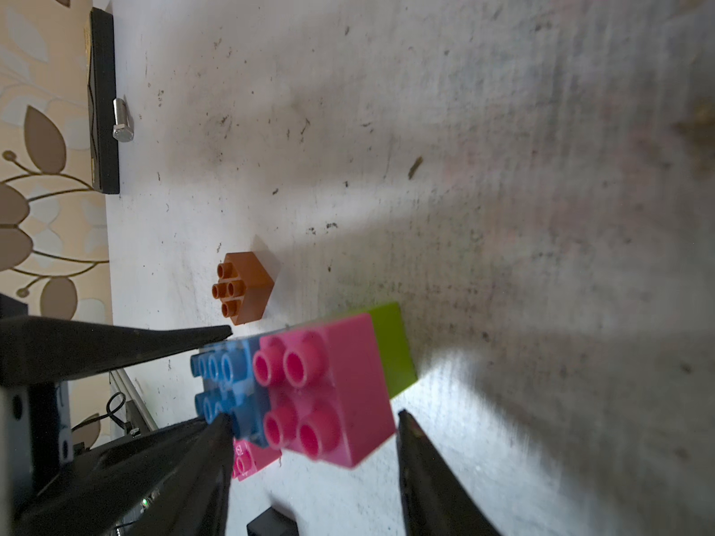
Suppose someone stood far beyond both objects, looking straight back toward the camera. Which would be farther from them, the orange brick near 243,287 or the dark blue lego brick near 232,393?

the dark blue lego brick

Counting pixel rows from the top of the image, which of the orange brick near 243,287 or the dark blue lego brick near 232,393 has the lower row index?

the orange brick

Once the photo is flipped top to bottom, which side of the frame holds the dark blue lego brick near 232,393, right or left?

left

